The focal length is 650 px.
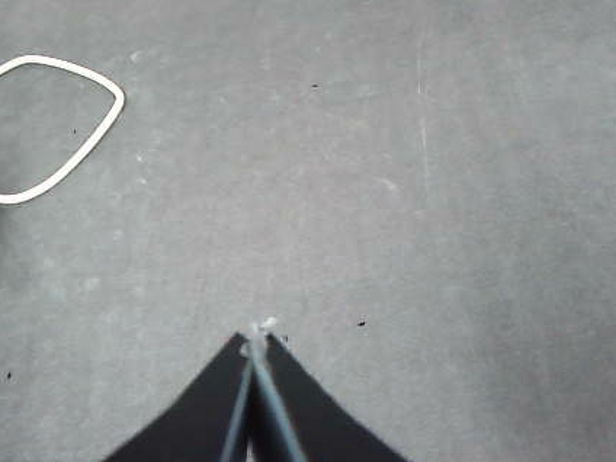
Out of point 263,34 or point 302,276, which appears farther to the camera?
point 263,34

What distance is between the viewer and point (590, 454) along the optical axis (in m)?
0.38

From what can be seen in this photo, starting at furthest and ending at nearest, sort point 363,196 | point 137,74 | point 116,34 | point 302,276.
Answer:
point 116,34 > point 137,74 > point 363,196 > point 302,276

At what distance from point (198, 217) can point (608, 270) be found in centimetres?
29.2

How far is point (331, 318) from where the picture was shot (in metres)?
0.45

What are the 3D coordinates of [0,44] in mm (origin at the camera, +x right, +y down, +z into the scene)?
(-322, -196, 666)

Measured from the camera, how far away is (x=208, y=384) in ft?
0.34

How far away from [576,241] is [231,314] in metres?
0.24

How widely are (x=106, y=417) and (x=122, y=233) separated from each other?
148 millimetres

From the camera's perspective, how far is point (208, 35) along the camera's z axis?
63.9 cm

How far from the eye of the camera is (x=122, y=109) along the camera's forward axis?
59.0 centimetres

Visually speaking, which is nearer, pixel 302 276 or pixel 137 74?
pixel 302 276

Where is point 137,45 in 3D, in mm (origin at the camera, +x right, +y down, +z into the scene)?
(-170, -185, 642)

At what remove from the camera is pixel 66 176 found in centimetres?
54.8

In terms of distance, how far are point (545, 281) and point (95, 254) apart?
1.068 ft

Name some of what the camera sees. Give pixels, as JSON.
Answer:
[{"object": "white cord", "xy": [7, 148]}]

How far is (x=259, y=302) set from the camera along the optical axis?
1.511 feet

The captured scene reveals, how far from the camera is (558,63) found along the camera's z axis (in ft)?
1.85
